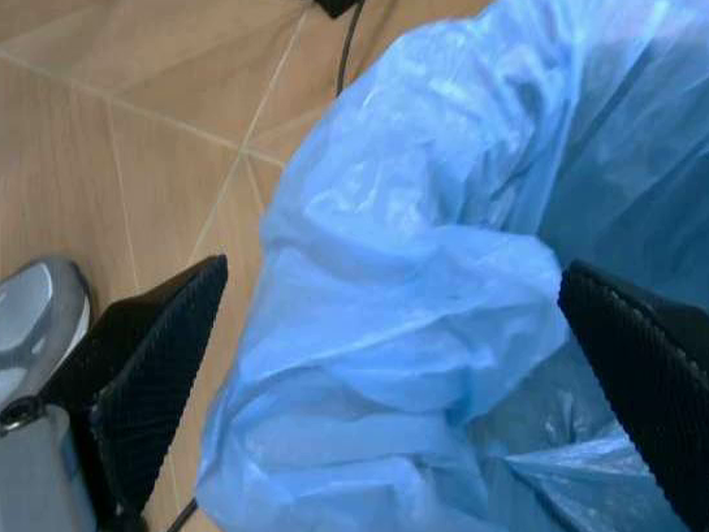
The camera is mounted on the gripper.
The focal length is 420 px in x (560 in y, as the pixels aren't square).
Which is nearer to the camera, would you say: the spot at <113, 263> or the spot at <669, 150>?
the spot at <669, 150>
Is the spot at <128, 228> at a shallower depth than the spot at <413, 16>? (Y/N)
Y
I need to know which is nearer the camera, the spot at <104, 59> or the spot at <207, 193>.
the spot at <207, 193>
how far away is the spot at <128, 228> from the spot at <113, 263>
~3.3 cm
